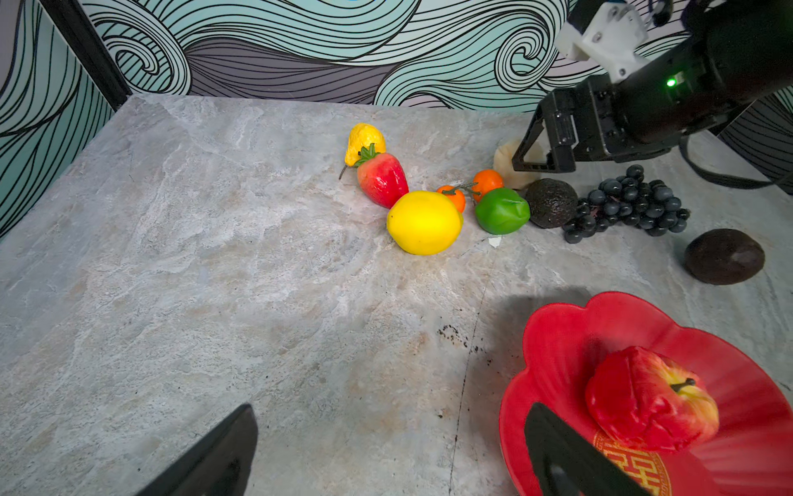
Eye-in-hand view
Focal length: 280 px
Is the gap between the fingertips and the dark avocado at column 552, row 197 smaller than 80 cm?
Yes
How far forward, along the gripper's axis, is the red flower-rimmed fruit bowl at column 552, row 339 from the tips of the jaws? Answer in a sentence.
Along where the gripper points, the separation between its tips and the red flower-rimmed fruit bowl at column 552, row 339 is 12.9 cm.
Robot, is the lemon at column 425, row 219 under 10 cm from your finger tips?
No
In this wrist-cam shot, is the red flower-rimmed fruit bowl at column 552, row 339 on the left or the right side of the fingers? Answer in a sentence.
Compared with the jaws, the red flower-rimmed fruit bowl at column 552, row 339 is off to the right.
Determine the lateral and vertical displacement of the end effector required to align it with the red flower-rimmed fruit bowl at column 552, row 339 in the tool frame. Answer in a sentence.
The alignment correction needed for the red flower-rimmed fruit bowl at column 552, row 339 in the gripper frame is 14.8 cm to the right and 8.9 cm down.
